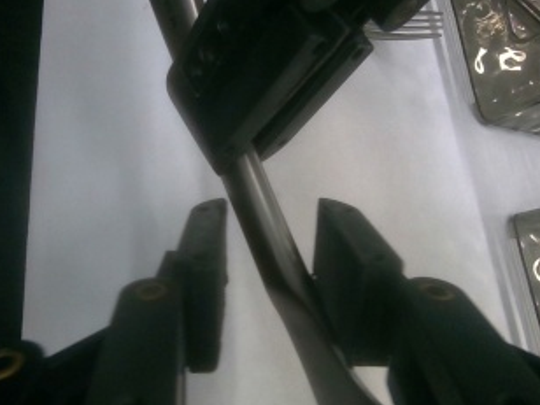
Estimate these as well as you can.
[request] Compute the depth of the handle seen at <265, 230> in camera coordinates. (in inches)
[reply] That's 2.9 in.
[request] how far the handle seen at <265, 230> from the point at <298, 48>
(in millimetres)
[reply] They're about 33 mm apart.
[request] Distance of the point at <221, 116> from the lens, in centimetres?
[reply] It's about 7.7 cm away.
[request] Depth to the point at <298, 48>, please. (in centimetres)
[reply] It's about 6.3 cm away.
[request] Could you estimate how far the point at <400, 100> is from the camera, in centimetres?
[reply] The camera is 21.5 cm from the point at <400, 100>.
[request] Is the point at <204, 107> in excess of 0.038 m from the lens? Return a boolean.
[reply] true
